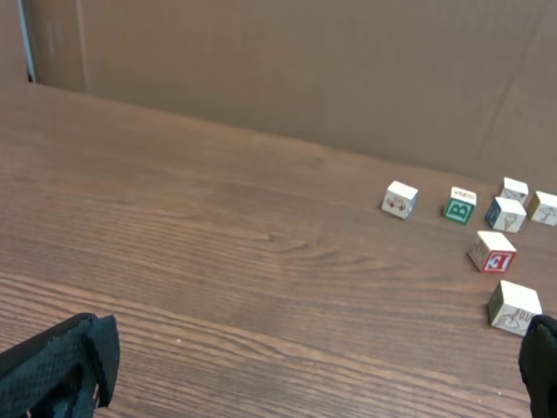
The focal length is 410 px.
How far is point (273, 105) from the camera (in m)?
0.63
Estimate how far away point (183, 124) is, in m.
0.61
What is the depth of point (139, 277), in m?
0.33
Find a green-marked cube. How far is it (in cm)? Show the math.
Location: (459, 207)
Edge pixels: (455, 220), (466, 190)
Size in the image = √((466 - 455)² + (220 - 190)²) = 32 px
True size ≈ 3.7 cm
Depth = focal length · true size / size in the image = 410 · 3.7 / 32 = 47.4 cm
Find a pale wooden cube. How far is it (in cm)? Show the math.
Location: (516, 307)
Edge pixels: (507, 330), (522, 287)
Size in the image = √((522 - 507)² + (330 - 287)²) = 46 px
True size ≈ 3.9 cm
Depth = focal length · true size / size in the image = 410 · 3.9 / 46 = 34.8 cm
